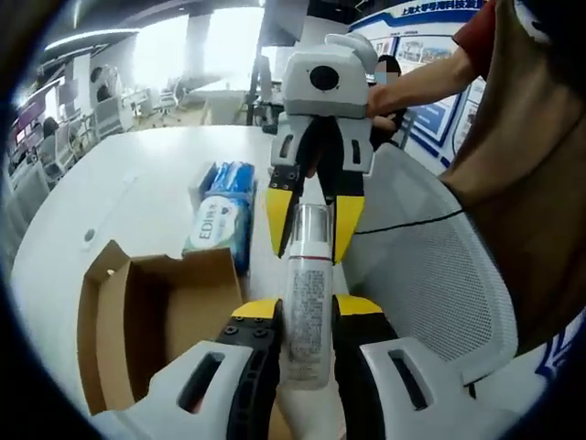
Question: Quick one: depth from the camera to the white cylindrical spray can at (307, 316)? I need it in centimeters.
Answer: 9.4

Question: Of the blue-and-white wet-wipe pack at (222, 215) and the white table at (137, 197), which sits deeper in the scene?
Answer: white table

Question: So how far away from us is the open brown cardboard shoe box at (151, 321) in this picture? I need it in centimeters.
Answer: 17.9

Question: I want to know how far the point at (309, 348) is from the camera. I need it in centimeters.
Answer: 8.2

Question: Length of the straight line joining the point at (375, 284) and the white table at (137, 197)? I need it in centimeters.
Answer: 58.0

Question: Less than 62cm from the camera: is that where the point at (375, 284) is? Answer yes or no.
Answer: Yes

